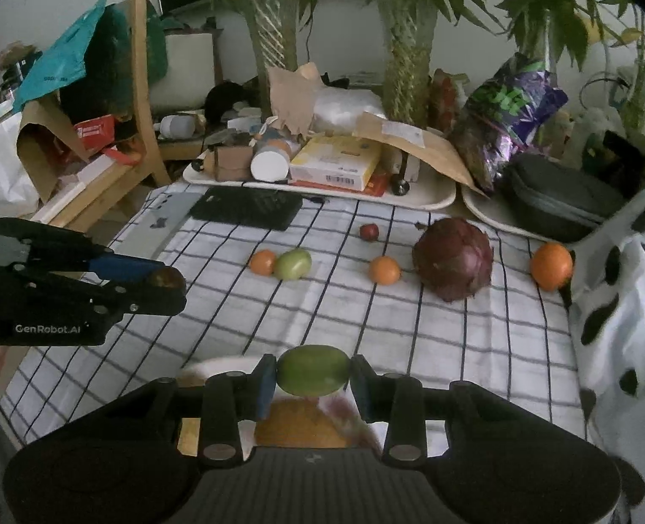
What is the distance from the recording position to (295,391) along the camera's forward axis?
0.131 metres

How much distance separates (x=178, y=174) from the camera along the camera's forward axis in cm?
94.8

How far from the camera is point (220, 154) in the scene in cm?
41.5

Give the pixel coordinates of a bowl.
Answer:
(216, 368)

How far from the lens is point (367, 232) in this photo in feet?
1.146

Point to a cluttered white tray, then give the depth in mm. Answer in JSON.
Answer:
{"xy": [427, 199], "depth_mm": 403}

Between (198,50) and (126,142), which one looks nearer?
(126,142)

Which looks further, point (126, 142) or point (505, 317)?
point (126, 142)

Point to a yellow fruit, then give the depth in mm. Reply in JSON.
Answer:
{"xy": [301, 422], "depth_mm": 176}

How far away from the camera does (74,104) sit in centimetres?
67.2

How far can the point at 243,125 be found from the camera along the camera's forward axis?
554 millimetres

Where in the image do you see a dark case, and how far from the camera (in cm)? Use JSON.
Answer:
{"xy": [558, 199], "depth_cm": 29.0}

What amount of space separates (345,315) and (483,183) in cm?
26.5

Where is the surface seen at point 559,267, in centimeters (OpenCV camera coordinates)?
(24.8, 0.0, 26.5)

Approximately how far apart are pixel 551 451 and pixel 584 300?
306mm

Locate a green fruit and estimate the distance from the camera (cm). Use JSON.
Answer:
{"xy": [293, 264], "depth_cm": 30.5}

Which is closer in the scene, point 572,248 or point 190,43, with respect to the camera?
point 572,248

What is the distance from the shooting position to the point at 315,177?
430mm

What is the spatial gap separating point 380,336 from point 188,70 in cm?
96.3

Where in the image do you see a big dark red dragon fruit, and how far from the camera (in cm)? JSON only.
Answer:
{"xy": [453, 258], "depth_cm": 24.9}

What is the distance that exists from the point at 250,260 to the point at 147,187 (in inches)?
33.31

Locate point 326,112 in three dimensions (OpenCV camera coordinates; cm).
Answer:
(0.8, -23.9, 46.8)

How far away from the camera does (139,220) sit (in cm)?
42.2
